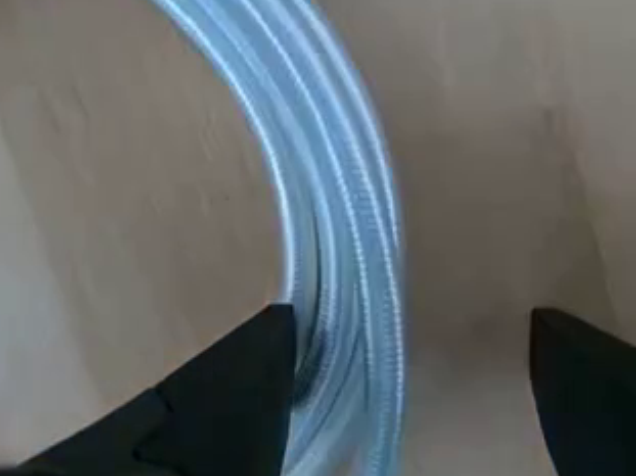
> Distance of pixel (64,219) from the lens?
11.2 centimeters
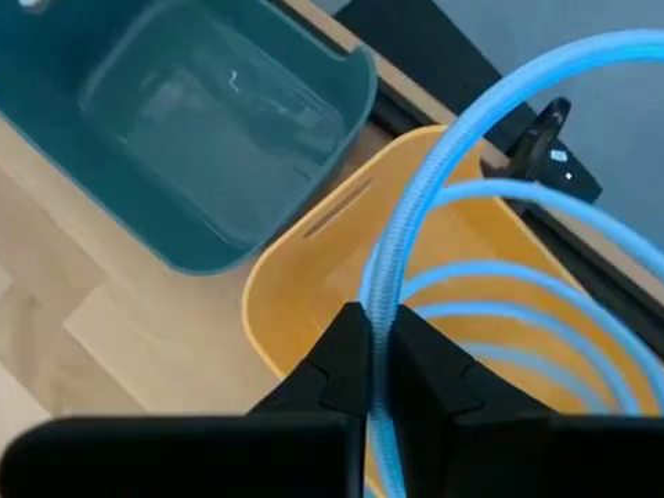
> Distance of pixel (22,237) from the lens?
31.0 centimeters
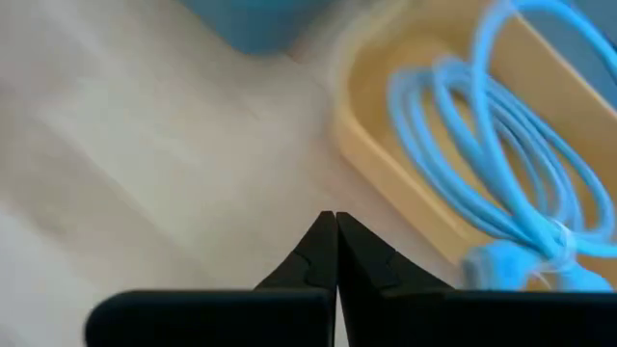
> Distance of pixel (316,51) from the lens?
22.7 centimeters
